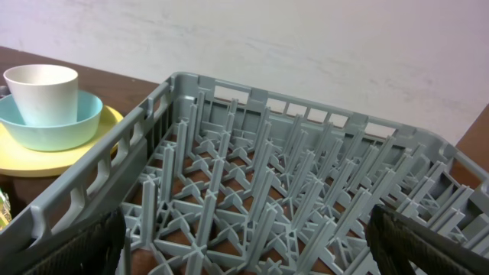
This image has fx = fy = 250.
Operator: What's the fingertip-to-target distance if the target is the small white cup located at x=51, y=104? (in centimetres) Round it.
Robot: Looks like 33 centimetres.
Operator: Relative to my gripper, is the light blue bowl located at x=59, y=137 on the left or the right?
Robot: Left!
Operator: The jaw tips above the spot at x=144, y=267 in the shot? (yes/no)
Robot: Yes.
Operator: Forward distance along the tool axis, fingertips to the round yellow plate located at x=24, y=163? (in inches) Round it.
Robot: The round yellow plate located at x=24, y=163 is 7 inches ahead.
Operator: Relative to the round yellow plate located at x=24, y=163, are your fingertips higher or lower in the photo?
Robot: In the photo, the fingertips appear lower than the round yellow plate located at x=24, y=163.
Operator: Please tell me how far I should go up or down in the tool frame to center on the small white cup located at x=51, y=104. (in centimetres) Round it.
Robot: The gripper's vertical error to the small white cup located at x=51, y=104, expressed in its own frame, is 2 centimetres down.
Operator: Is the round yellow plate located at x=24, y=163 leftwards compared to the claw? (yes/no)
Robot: Yes
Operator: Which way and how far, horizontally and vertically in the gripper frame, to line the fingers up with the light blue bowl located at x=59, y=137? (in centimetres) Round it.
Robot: The alignment correction needed for the light blue bowl located at x=59, y=137 in the gripper frame is 23 centimetres left and 6 centimetres down.
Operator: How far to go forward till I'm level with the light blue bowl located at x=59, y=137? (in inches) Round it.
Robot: Estimated 8 inches.
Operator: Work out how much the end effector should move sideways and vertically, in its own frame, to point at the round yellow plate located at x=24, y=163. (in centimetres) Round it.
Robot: In the tool frame, pointing the fingers straight at the round yellow plate located at x=24, y=163 calls for a shift of 27 centimetres left and 8 centimetres down.
